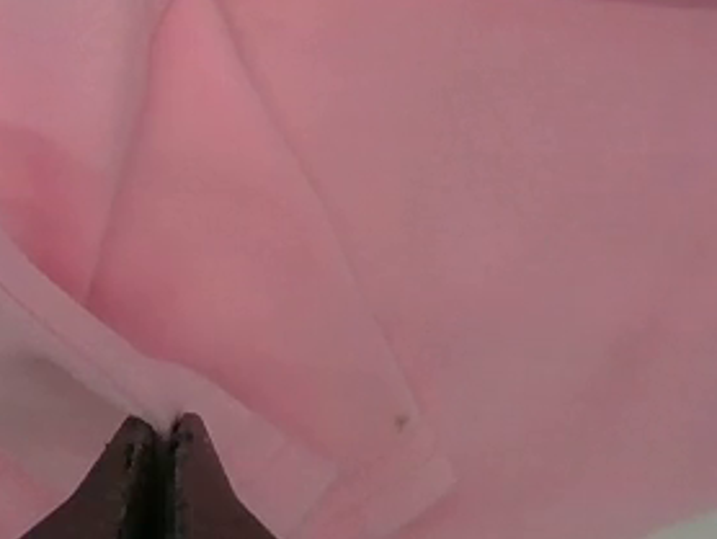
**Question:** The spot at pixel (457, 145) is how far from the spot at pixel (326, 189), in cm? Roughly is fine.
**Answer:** approximately 3 cm

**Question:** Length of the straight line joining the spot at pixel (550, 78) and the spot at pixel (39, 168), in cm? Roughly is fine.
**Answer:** approximately 12 cm

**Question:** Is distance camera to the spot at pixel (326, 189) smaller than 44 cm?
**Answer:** yep

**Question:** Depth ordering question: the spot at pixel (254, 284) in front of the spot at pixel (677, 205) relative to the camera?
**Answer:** yep

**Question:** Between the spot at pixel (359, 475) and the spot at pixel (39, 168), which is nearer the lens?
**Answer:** the spot at pixel (39, 168)

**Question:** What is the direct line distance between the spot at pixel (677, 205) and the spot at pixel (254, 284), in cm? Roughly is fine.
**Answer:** approximately 11 cm

